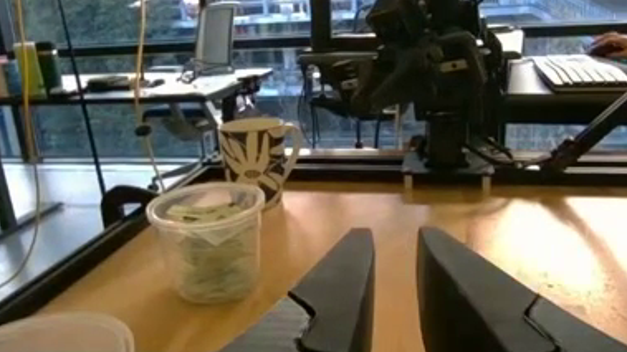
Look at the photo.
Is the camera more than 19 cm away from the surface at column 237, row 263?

yes

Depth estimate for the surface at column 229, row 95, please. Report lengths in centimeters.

I'd say 219.1 cm.

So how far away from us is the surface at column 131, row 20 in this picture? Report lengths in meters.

Approximately 3.533 m.

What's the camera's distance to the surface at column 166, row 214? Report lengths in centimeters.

The surface at column 166, row 214 sits about 49.9 cm away.

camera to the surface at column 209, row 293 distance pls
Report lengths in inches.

Roughly 19.0 in from the viewpoint.

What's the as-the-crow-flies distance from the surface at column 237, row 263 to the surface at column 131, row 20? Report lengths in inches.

roughly 135.3 in

